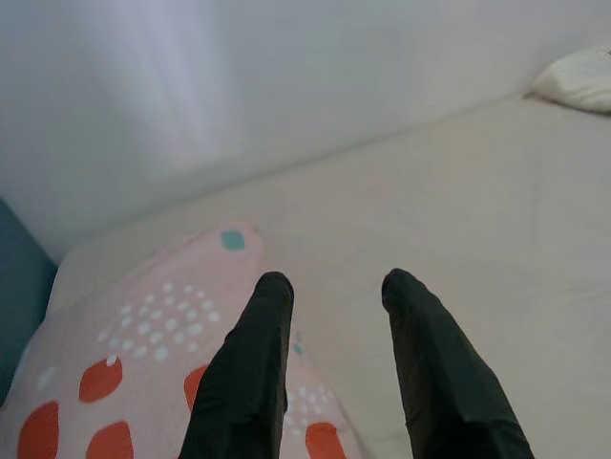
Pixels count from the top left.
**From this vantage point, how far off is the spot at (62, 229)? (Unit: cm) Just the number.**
79.1

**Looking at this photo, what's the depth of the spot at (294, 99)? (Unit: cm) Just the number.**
82.5

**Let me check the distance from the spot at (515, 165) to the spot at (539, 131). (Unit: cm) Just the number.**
16.6

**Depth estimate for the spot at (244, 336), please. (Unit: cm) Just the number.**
7.4

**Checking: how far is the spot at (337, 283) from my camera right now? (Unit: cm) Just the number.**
60.0

